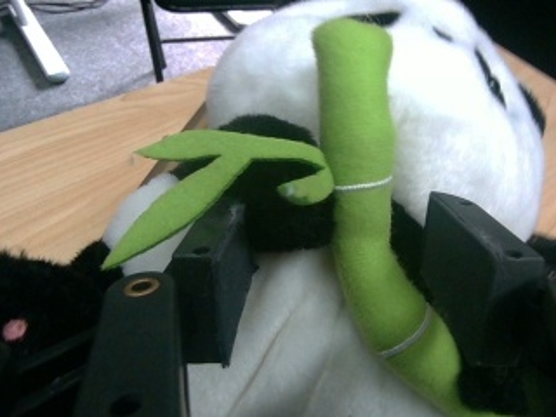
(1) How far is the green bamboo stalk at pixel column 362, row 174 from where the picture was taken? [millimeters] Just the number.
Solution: 113
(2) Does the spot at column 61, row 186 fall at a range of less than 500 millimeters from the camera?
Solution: Yes.
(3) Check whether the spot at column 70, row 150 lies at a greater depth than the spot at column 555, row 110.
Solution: No.
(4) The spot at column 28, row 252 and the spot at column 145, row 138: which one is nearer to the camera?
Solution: spot at column 28, row 252
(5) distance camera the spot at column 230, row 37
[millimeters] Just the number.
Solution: 1536
